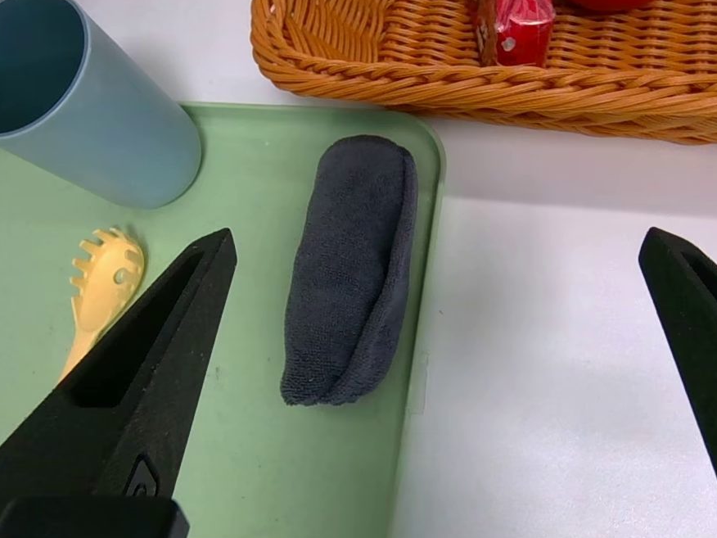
| farther object (pixel column 546, row 320 | the cup at column 65, row 110) | Pixel column 546, row 320 |
| foreground pick, pixel column 291, row 5 vs pixel column 673, row 300 | Pixel column 673, row 300 |
| pixel column 495, row 477 range from camera | 246 mm |
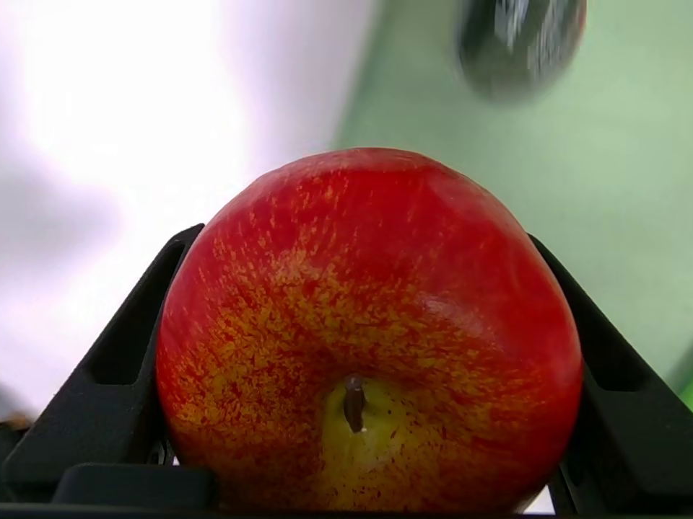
| farther object (the dark bottle at column 519, row 44 | the red-yellow apple at column 367, row 331) | The dark bottle |
| foreground pick, pixel column 521, row 394 vs pixel column 480, row 88 | Pixel column 521, row 394 |
| pixel column 632, row 496 range from camera | 69 mm |
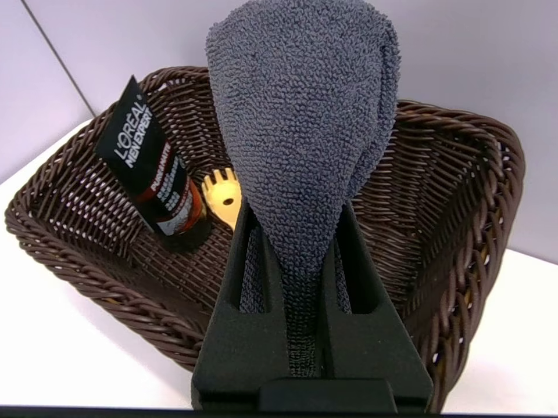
| farther object (the yellow pasta spoon at column 221, row 194 | the dark cone-shaped bottle at column 149, row 162) | The yellow pasta spoon |
| foreground pick, pixel column 0, row 69 vs pixel column 523, row 47 | Pixel column 523, row 47 |
| pixel column 92, row 346 range from camera | 297 mm |
